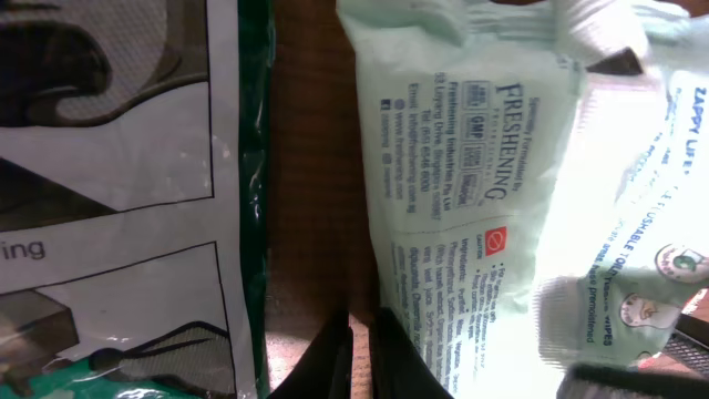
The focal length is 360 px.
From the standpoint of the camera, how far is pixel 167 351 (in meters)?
0.07

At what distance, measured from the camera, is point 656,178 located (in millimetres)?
65

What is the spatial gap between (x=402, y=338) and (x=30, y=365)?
2.46 inches

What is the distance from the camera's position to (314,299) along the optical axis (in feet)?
0.29

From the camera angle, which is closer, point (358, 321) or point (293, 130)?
point (293, 130)

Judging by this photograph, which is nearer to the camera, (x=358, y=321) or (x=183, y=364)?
(x=183, y=364)

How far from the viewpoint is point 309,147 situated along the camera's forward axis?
0.240ft

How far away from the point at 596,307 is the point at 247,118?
0.08 metres

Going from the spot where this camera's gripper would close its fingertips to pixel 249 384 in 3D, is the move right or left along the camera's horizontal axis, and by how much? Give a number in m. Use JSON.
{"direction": "left", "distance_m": 0.023}

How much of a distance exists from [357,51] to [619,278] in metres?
0.07

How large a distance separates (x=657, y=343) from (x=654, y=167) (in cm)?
4.6

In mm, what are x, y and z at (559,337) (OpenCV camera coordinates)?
(45, 31, 80)

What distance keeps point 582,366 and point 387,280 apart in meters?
0.05

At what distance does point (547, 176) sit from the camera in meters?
0.06

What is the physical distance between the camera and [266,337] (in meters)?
0.09

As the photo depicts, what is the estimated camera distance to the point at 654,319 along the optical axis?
0.266 ft

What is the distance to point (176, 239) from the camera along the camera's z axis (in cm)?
6.2

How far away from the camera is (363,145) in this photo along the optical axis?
6.1 centimetres

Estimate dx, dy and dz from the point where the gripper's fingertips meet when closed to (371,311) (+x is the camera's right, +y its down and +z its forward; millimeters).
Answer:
(5, -4, 0)

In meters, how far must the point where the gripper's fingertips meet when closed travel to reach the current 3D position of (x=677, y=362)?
0.09

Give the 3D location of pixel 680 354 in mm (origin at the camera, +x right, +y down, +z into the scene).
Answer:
(88, 42, 97)

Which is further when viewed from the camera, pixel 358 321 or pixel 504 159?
pixel 358 321

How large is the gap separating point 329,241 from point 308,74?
37mm

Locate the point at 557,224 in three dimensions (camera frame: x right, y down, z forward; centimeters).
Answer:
(3.9, 0.5, 6.9)
